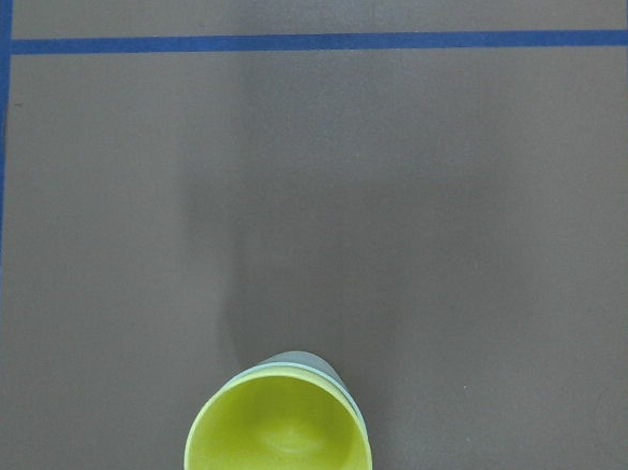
Distance of pixel x=573, y=129 from camera < 0.5 metres? yes
Find the yellow cup. Give the pixel, then the depth in meters. x=277, y=442, 0.283 metres
Tell me the distance from the viewpoint to pixel x=84, y=44. 0.322 metres
